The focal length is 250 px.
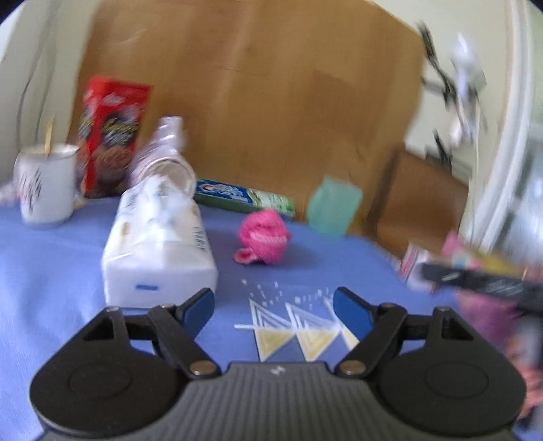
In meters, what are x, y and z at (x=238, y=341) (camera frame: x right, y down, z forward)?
(-0.030, 0.081, 0.176)

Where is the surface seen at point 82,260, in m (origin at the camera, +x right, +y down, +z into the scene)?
(-0.188, 0.026, 0.189)

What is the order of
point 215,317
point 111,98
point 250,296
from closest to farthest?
point 215,317 < point 250,296 < point 111,98

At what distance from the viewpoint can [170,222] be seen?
18.4 centimetres

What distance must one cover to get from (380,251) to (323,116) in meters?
0.294

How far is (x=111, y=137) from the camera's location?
29.5 centimetres

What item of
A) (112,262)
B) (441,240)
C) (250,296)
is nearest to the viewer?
(112,262)

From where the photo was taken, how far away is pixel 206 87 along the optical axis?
1.359 feet

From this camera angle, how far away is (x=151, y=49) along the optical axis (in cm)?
34.8

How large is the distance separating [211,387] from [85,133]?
0.405 metres

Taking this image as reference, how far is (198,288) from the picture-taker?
184 mm

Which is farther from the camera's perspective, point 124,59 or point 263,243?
point 124,59

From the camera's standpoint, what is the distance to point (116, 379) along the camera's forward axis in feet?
0.152

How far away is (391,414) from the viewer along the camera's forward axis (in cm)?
4.1

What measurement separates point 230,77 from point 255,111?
86mm

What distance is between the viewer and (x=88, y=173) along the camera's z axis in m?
0.297

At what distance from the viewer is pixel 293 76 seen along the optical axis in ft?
1.409

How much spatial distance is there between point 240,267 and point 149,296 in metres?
0.120

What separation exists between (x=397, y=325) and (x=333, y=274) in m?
0.240

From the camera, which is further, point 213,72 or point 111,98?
point 213,72

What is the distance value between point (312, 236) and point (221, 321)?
0.275 meters

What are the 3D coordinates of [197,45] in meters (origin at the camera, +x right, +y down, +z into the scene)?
(-0.156, -0.362, 0.369)

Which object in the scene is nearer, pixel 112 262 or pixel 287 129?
pixel 112 262
